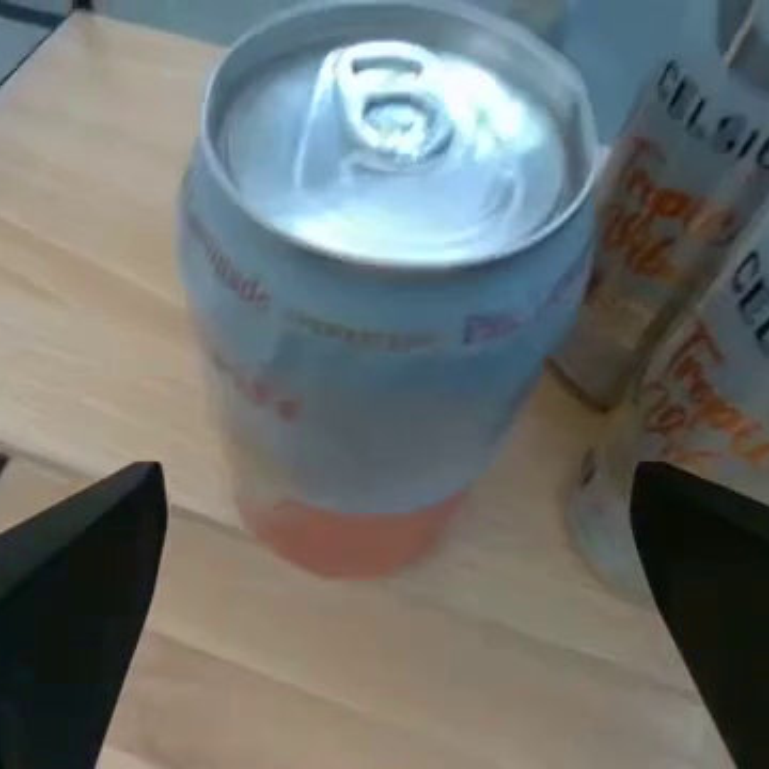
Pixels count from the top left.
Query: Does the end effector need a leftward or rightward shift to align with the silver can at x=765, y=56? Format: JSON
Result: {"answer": "right"}
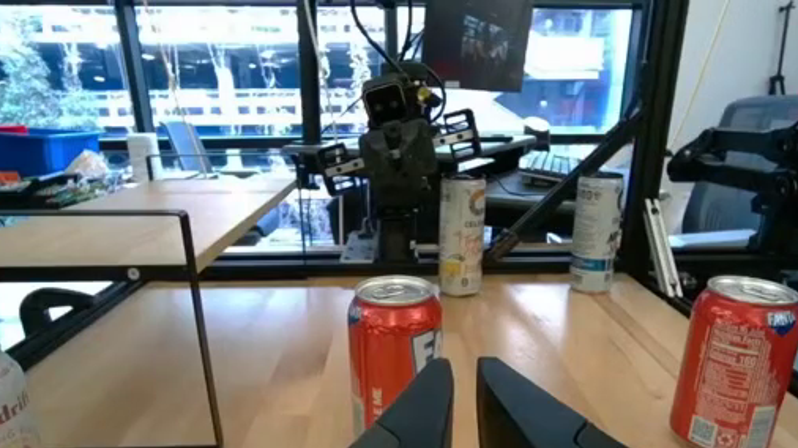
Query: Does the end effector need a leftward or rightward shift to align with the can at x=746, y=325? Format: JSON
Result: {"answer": "right"}
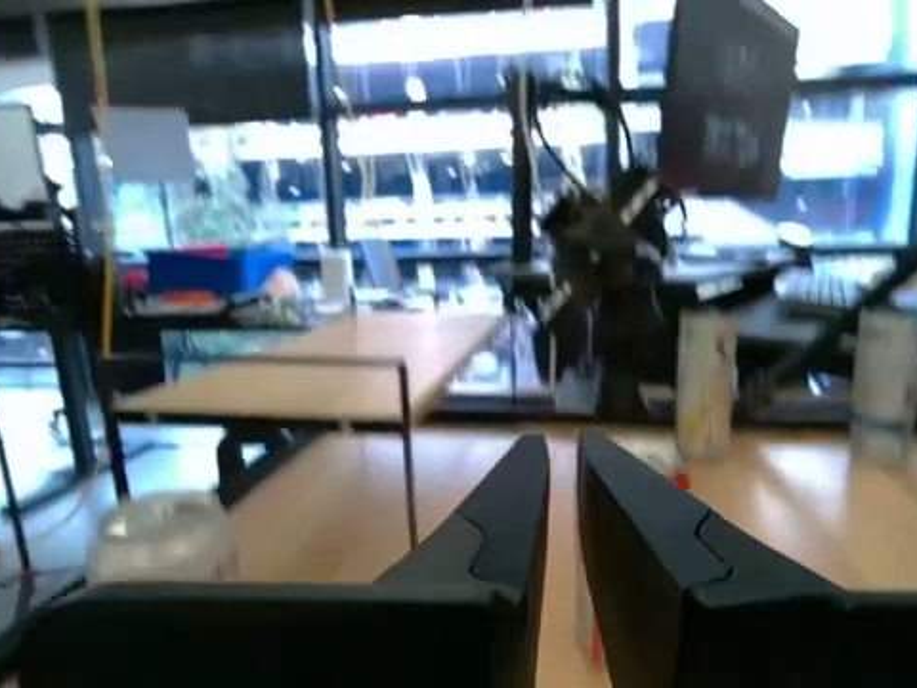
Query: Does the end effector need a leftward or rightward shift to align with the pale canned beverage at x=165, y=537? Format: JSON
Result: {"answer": "left"}
